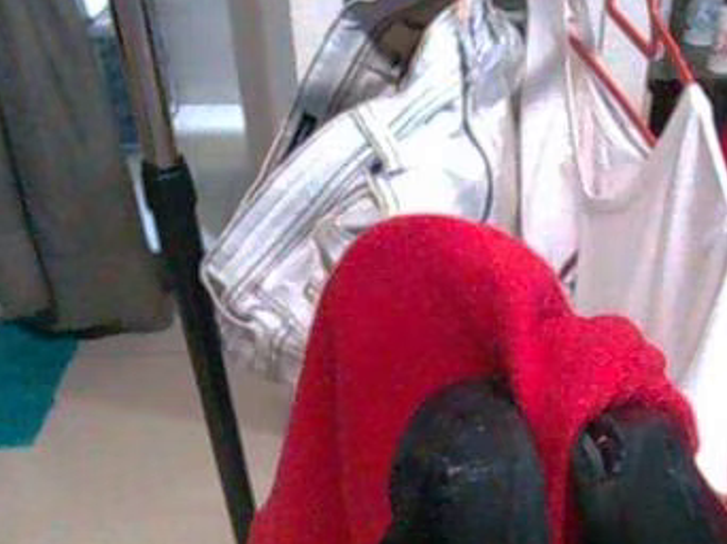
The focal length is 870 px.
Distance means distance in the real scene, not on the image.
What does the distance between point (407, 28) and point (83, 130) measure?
2.843 feet

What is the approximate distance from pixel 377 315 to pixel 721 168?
1.192ft

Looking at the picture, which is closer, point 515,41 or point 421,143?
point 421,143

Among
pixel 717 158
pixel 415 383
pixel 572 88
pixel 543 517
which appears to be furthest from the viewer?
pixel 572 88

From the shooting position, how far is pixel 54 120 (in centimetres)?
130.1

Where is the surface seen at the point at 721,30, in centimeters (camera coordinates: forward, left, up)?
(105.0, -44.2, 29.9)

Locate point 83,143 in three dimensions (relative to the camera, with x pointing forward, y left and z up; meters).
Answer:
(1.330, 0.401, 0.183)

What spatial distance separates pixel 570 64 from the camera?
1.932 feet

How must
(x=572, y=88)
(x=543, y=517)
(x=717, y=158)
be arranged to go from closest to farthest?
(x=543, y=517) → (x=717, y=158) → (x=572, y=88)

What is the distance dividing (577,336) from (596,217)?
0.49 metres

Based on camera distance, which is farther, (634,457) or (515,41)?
(515,41)

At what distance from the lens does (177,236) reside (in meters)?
0.54

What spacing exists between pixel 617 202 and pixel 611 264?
3.9cm

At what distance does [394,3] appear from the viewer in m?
0.56

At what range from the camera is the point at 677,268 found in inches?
17.87

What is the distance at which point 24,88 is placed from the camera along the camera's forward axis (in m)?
1.27

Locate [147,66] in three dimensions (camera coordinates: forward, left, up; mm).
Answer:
(488, 113, 108)

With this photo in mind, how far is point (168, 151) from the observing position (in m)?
0.52

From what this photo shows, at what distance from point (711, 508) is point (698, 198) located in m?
0.40

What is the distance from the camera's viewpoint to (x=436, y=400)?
8.1 cm

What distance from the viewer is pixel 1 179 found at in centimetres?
134.8

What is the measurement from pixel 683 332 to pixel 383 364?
14.76 inches

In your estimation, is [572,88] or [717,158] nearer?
[717,158]
